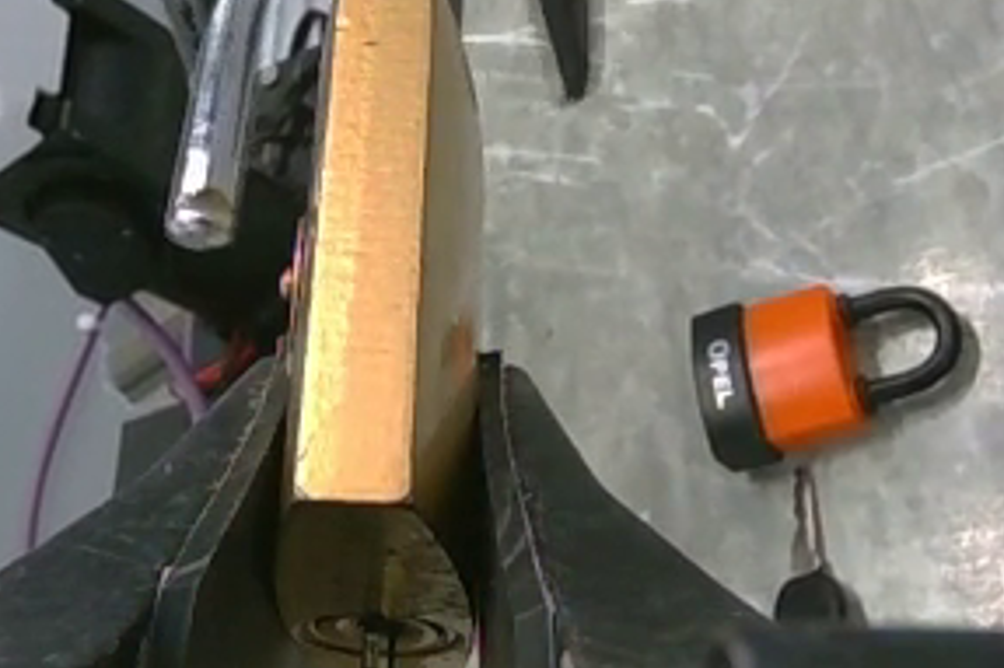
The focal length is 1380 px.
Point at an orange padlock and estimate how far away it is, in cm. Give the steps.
Pixel: (785, 393)
Opposite edges: (697, 397), (964, 337)
Apparent span = sqrt((964 - 697)^2 + (397 - 337)^2) = 274 px
True span: about 7.3 cm
Depth = focal length * true span / apparent span = 1380 * 7.3 / 274 = 36.8 cm
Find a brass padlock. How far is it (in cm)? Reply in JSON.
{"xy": [372, 540], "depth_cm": 10.8}
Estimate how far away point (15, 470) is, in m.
0.624
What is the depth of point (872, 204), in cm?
40.8
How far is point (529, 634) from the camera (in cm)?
8.1
